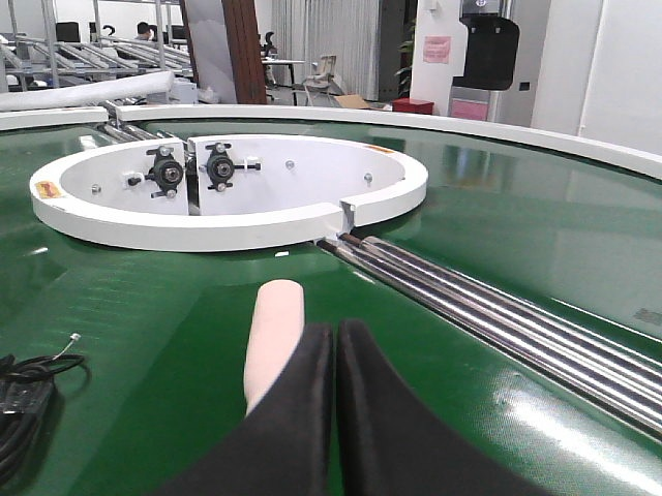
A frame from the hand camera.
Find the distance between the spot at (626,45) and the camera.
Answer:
Looks like 2971 mm.
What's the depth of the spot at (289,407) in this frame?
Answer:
It's 85 mm away.
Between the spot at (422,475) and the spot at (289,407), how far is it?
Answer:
26 mm or so.
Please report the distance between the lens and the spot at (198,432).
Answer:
Maybe 346 mm.
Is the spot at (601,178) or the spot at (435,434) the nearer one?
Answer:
It's the spot at (435,434).
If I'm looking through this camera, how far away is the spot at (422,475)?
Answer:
I'd estimate 66 mm.
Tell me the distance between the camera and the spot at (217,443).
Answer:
It's 82 mm away.
